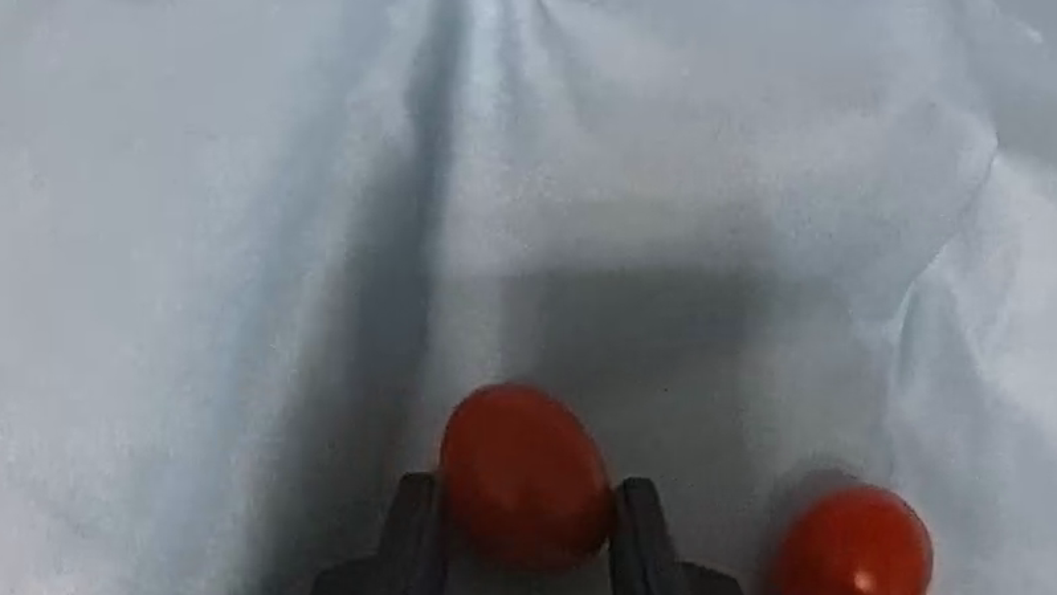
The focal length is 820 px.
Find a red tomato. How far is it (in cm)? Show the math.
Location: (523, 475)
Edges: (488, 387), (556, 569)
Size in the image = √((556 − 488)² + (569 − 387)²) = 194 px
Real size ≈ 2.9 cm
Depth = focal length × real size / size in the image = 820 × 2.9 / 194 = 12.3 cm
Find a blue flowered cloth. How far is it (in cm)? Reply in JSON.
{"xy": [404, 31], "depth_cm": 13.4}
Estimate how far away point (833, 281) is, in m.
0.15
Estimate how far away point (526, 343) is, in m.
0.14
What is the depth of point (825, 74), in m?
0.15
